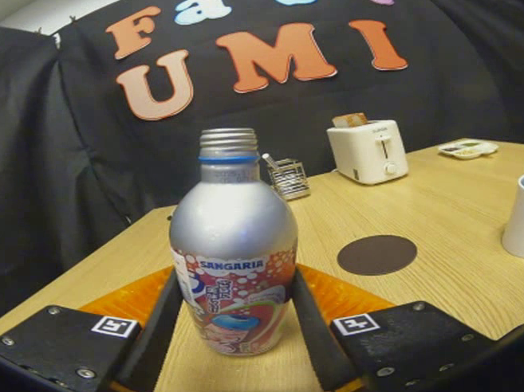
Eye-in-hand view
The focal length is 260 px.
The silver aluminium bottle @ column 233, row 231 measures 55 mm across.
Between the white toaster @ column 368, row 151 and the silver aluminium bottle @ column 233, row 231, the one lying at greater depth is the white toaster.
